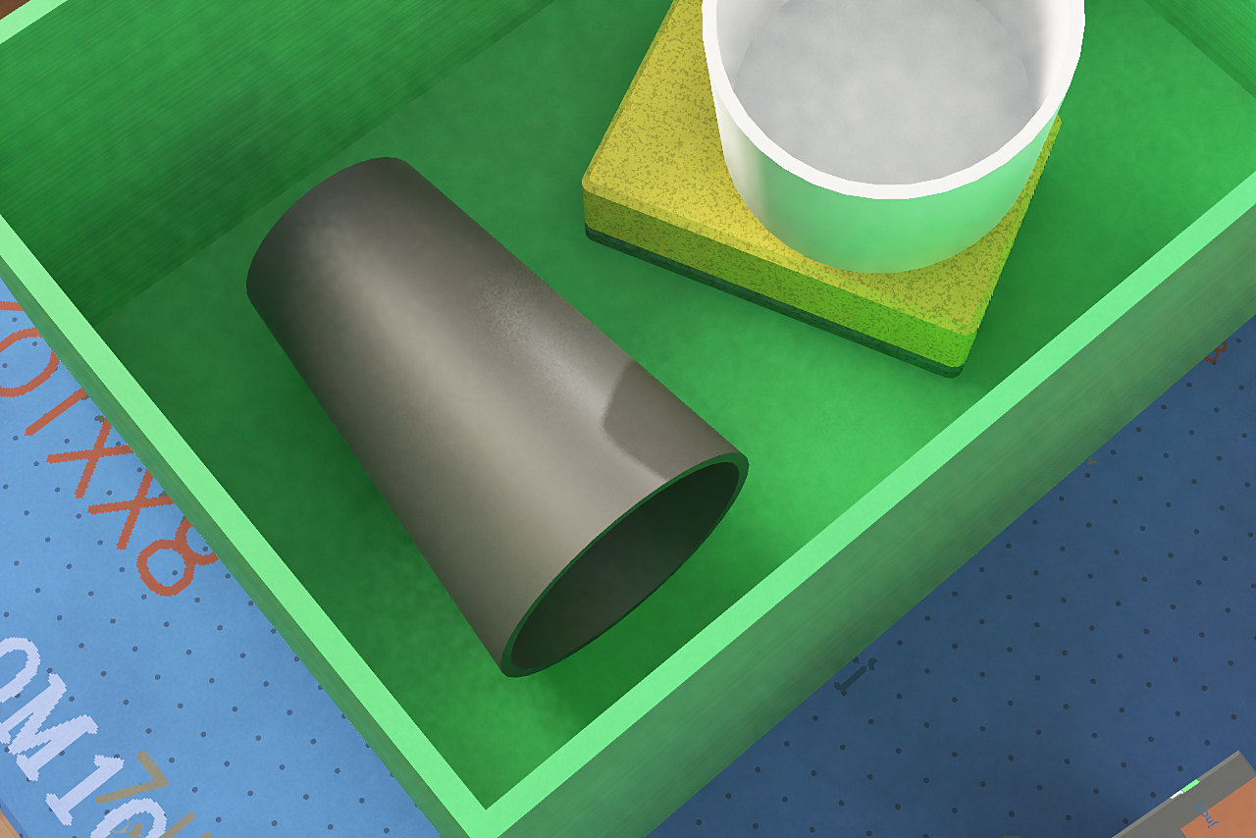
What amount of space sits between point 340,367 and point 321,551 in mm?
63

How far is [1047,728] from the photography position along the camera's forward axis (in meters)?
0.46

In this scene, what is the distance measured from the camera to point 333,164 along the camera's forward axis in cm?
51.7

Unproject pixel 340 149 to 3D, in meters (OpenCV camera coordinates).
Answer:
(-0.078, -0.074, 0.517)

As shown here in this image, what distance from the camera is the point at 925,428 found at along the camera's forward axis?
19.09 inches

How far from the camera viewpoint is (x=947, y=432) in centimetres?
35.8

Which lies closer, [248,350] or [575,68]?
[248,350]

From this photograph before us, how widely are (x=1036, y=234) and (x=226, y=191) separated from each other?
0.21 meters

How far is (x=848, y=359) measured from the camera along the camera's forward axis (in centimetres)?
49.3

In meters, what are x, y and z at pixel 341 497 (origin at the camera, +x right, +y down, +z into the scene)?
(-0.072, 0.020, 0.480)

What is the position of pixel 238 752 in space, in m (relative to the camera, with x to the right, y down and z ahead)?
(-0.094, 0.081, 0.458)

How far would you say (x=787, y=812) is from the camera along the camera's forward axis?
451mm

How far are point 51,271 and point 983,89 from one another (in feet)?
0.77

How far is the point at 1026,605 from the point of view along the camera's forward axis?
47.0 centimetres

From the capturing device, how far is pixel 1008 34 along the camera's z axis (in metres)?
0.47

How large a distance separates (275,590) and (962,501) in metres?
0.15

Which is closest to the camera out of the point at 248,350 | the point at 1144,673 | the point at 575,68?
the point at 1144,673

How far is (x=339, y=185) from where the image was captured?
1.451 ft

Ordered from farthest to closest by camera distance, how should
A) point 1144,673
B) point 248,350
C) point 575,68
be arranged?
point 575,68 > point 248,350 > point 1144,673

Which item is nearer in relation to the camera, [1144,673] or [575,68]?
[1144,673]

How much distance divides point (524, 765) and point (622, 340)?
114mm

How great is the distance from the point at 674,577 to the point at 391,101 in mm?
154
